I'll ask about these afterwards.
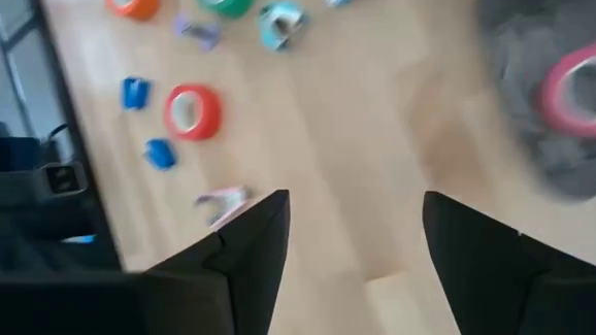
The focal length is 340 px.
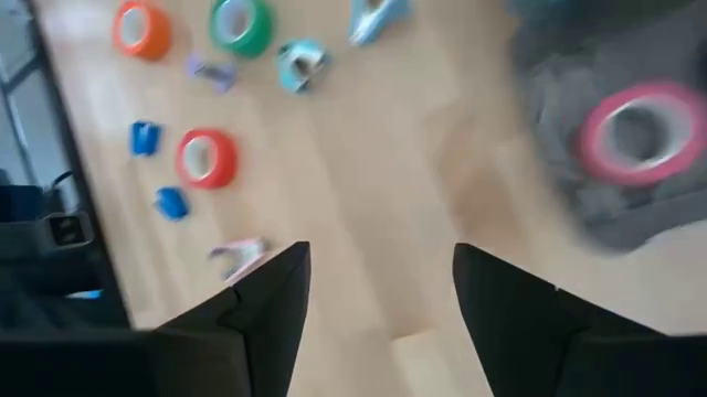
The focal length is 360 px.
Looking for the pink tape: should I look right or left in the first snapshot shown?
Right
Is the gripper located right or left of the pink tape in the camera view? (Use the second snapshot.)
Left
